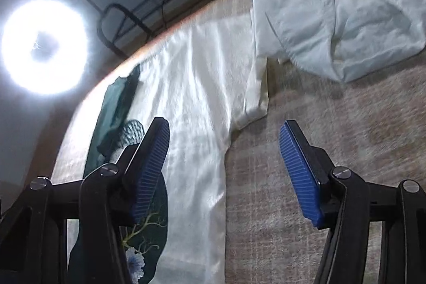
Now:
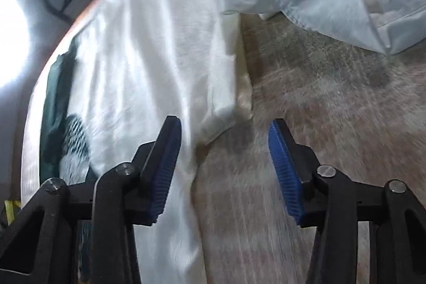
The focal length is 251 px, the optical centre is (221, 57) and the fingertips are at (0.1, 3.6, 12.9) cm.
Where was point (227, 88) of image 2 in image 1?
[255, 98]
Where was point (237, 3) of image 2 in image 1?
[266, 52]
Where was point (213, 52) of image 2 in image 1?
[249, 79]
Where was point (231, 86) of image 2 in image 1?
[257, 97]
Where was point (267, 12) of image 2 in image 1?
[282, 59]
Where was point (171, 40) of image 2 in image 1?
[223, 72]
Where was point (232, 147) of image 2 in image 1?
[253, 131]
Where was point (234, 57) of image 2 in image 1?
[261, 81]
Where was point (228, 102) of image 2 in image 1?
[254, 106]
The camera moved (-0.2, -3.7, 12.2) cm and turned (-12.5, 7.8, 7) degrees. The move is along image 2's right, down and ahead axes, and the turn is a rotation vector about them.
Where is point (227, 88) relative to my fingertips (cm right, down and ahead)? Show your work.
In image 1: (255, 98)
Lens distortion: small
Without the rotation = (255, 98) rotated by (12.5, -7.8, -7) degrees = (222, 41)
Shift in y = 41 - 88 = -47 px
Pixels from centre = 41 - 57 = -16 px
Depth = (focal length * move down - pixels from centre * move ahead) / shift = (251 * (-3.7) - (-16) * 12.2) / (-47) = (-928.7 - (-195.2)) / (-47) = -733.5 / (-47) = 15.6 cm
Right of the camera = (x - centre x) * depth / focal length = (227 - 221) * 15.6 / 251 = 0.4 cm
Down from the camera = (y - centre y) * depth / focal length = (88 - 57) * 15.6 / 251 = 1.9 cm
Offset = (right, down, depth) - fingertips = (0.4, 1.9, 15.6) - (0.1, 3.6, 12.9) = (0.3, -1.7, 2.7) cm
Between the fingers? no
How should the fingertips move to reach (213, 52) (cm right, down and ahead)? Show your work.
In image 1: (249, 79)
Lens distortion: small
Without the rotation = (249, 79) rotated by (12.5, -7.8, -7) degrees = (214, 23)
Shift in y = 23 - 52 = -29 px
Pixels from centre = 23 - 57 = -34 px
Depth = (focal length * move down - pixels from centre * move ahead) / shift = (251 * (-3.7) - (-34) * 12.2) / (-29) = (-928.7 - (-414.8)) / (-29) = -513.9 / (-29) = 17.7 cm
Right of the camera = (x - centre x) * depth / focal length = (213 - 221) * 17.7 / 251 = -0.6 cm
Down from the camera = (y - centre y) * depth / focal length = (52 - 57) * 17.7 / 251 = -0.4 cm
Offset = (right, down, depth) - fingertips = (-0.6, -0.4, 17.7) - (0.1, 3.6, 12.9) = (-0.7, -4.0, 4.8) cm
Between the fingers? no
